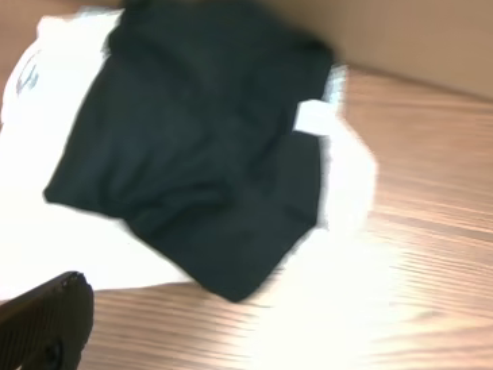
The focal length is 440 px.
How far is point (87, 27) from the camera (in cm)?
39.2
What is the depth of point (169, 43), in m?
0.362
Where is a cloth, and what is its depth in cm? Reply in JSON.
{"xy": [46, 239], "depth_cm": 32.6}
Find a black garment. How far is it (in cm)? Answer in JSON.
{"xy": [187, 161], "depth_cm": 34.5}
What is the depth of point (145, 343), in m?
0.397
